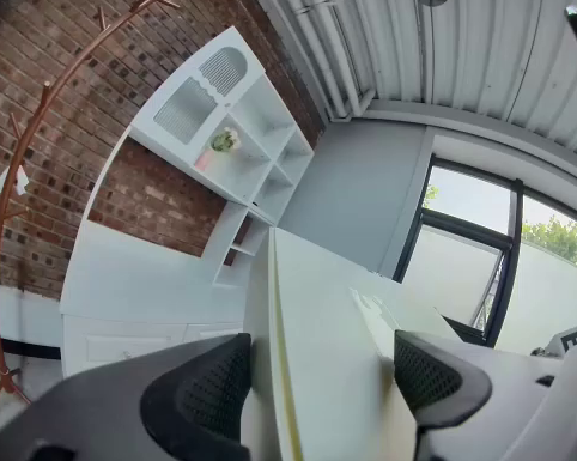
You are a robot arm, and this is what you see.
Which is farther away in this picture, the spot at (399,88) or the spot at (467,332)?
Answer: the spot at (399,88)
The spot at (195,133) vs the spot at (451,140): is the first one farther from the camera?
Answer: no
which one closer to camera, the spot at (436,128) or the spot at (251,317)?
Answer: the spot at (251,317)
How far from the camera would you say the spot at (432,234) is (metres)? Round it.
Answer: 1.29 metres
